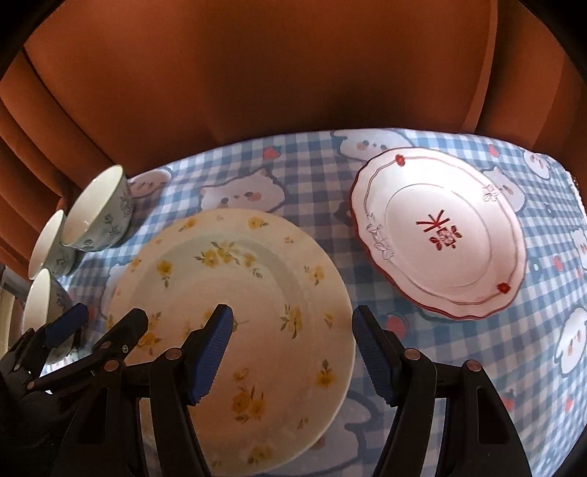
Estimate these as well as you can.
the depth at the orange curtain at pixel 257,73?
Looks like 0.199 meters.
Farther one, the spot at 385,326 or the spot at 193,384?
The spot at 385,326 is the more distant one.
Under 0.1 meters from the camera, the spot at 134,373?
yes
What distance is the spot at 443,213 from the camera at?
About 0.181 meters.
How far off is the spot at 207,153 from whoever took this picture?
It's 0.289 meters away.
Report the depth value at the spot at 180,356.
The camera is 0.071 meters from the spot at 180,356.
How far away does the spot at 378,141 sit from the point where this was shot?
0.248 meters or so.
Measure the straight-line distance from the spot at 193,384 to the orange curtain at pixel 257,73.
Roughly 0.285 meters.
